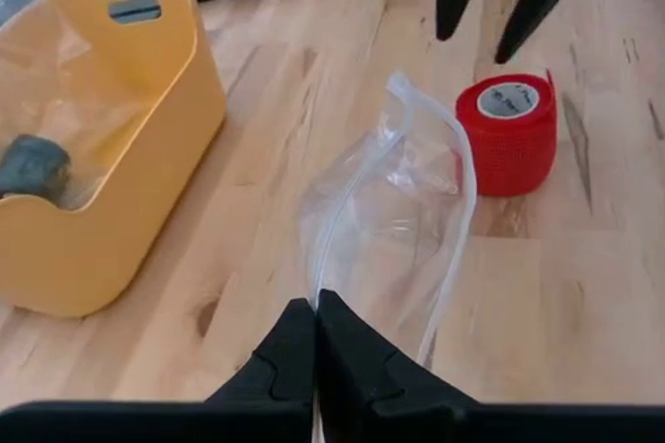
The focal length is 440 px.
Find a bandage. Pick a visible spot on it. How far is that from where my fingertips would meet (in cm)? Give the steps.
Where the fingertips would meet: pixel (312, 322), depth ≈ 11.0 cm
Bandage: pixel (507, 128), depth ≈ 22.4 cm
Forward = object depth − fingertip depth = 22.4 − 11.0 = 11.4 cm
Right of the fingertips ≈ 11.2 cm
Down from the fingertips ≈ -8.0 cm
Straight-line distance = √(forward² + right² + down²) = √(11.4² + 11.2² + (-8.0)²) = 17.9 cm
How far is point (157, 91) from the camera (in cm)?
44.3
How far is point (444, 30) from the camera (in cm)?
21.1
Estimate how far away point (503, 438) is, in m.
0.035
